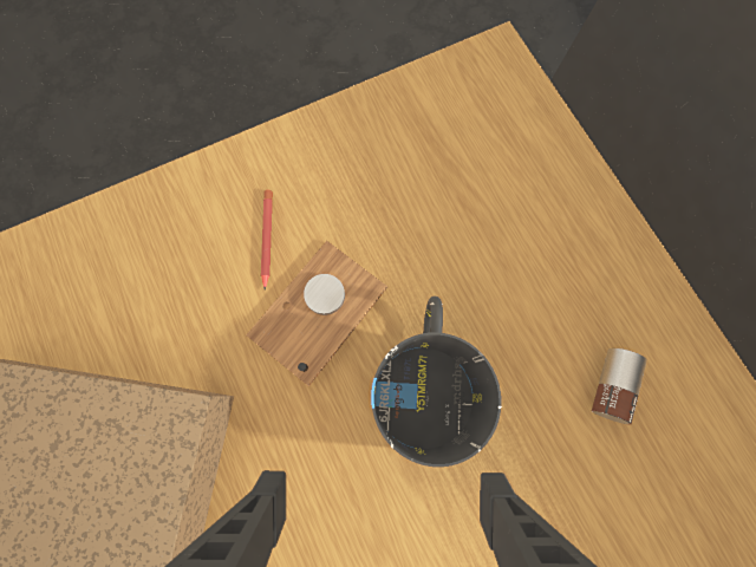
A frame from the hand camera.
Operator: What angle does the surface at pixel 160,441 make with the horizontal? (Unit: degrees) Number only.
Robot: 0
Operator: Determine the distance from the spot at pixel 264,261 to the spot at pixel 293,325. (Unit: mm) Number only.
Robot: 71
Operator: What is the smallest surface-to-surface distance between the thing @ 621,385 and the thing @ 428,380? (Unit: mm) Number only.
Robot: 106
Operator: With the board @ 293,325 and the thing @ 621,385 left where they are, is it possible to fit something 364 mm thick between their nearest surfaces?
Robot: no
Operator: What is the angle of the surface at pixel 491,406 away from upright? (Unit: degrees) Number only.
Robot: 1
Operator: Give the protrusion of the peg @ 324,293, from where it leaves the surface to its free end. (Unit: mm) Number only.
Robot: 10
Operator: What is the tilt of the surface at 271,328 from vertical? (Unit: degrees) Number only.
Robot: 90
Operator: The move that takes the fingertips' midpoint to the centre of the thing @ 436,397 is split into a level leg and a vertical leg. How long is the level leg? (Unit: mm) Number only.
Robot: 56
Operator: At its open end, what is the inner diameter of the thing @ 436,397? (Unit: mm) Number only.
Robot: 95
